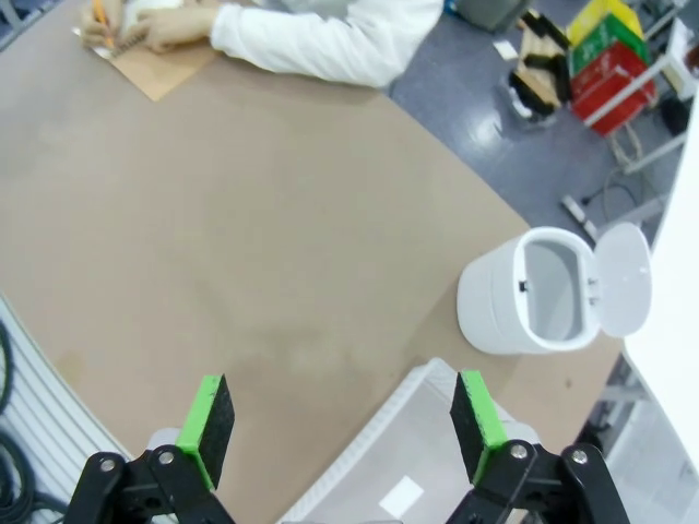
[request] is pixel (191, 206) closer than 0.2 m to the camera
Answer yes or no.
[reply] No.
[request] Estimate the distance between the camera and pixel (572, 34). In meters, please. Answer in a sentence.
[reply] From where the picture was taken, pixel (572, 34) is about 1.944 m away.
[request] How far does the camera sit from pixel (122, 180), in meters? Answer in a sentence.
[reply] From the viewpoint of this photo, pixel (122, 180) is 0.457 m away.
[request] Camera-to-pixel (294, 188) range, in meters? Answer in a sentence.
[reply] From the lens, pixel (294, 188) is about 0.499 m away.
[request] Depth reading at pixel (235, 265), in meters? Answer in a sentence.
[reply] Measured from the camera, pixel (235, 265) is 0.465 m away.
[request] Distance of pixel (245, 15) from camera < 0.3 m? Answer yes or no.
[reply] No.
